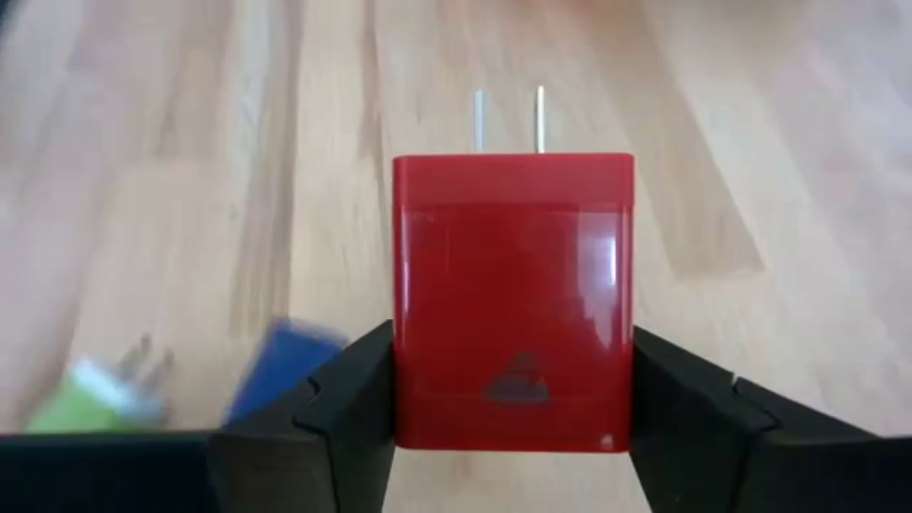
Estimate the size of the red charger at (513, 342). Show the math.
Physical size ≈ 5.3 cm
Edge pixels: (513, 154), (513, 451)
Apparent size = 451 - 154 = 297 px
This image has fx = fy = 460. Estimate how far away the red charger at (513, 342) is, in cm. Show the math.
Depth = focal length × physical size / apparent size = 460 × 5.3 / 297 = 8.2 cm
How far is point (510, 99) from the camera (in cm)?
27.4
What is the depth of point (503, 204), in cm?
8.1
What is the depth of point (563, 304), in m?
0.081
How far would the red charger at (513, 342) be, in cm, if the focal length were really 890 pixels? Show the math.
Depth = focal length × physical size / apparent size = 890 × 5.3 / 297 = 15.9 cm
